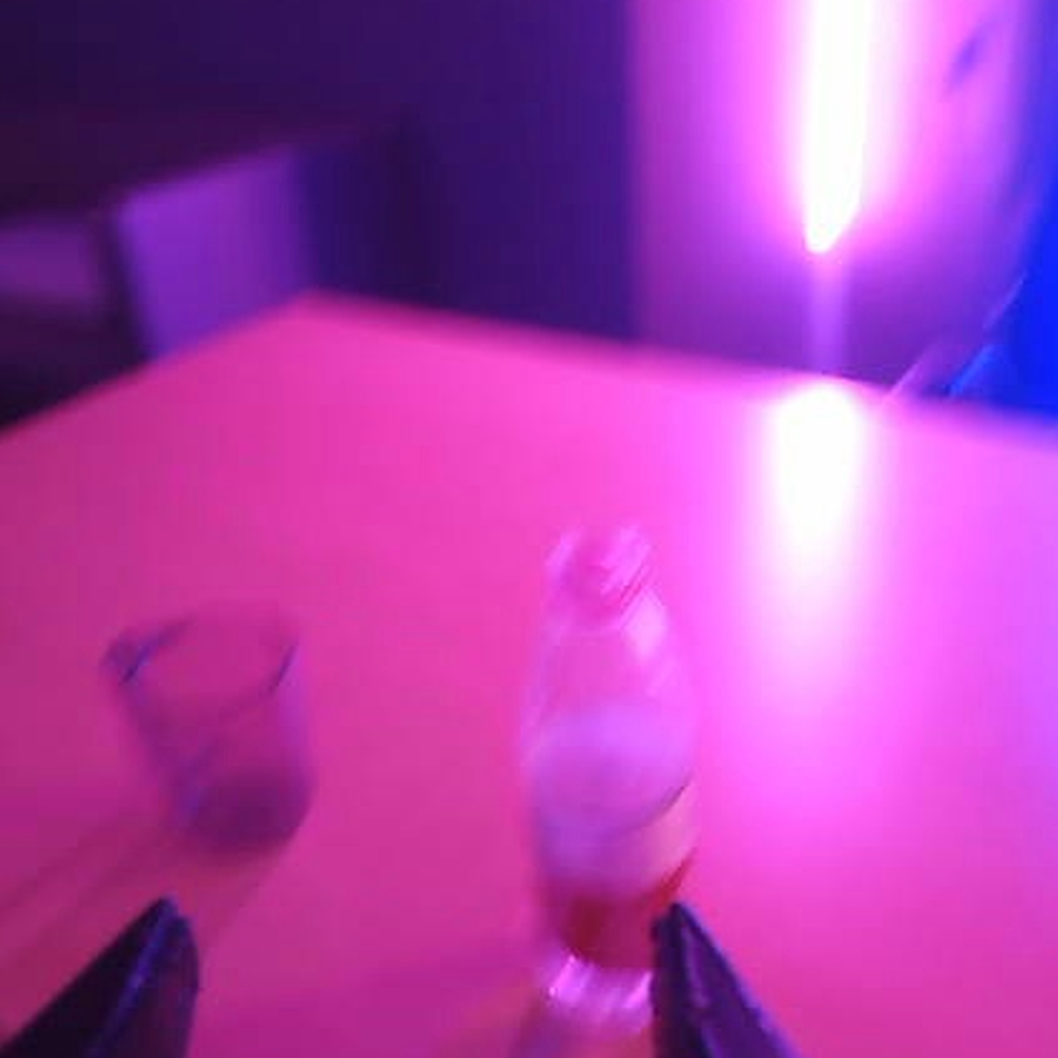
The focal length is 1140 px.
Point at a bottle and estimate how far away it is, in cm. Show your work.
Location: (606, 730)
Endpoints: (526, 777), (692, 777)
Span in pixels = 692 − 526 = 166 px
Real span ≈ 6.2 cm
Depth = focal length × real span / span in pixels = 1140 × 6.2 / 166 = 42.6 cm
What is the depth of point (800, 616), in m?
0.762
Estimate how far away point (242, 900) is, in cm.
56.6
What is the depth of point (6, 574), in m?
0.850
